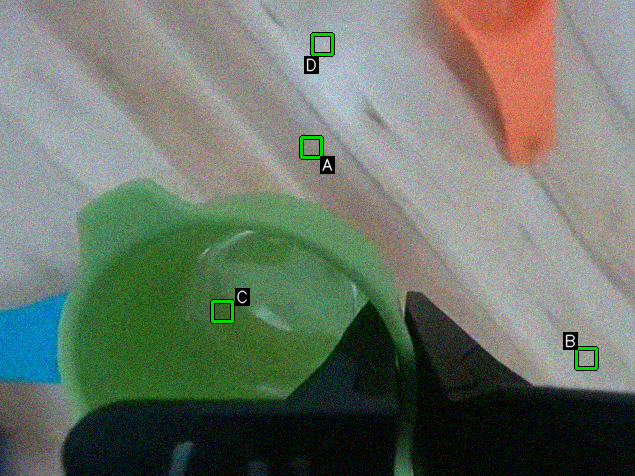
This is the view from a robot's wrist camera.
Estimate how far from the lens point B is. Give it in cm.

~27.5cm

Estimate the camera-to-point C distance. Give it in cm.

~13.5cm

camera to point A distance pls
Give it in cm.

~24.5cm

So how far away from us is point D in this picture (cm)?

~23.9cm

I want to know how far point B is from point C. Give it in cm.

~25.9cm

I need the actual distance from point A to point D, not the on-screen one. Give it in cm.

~5.7cm

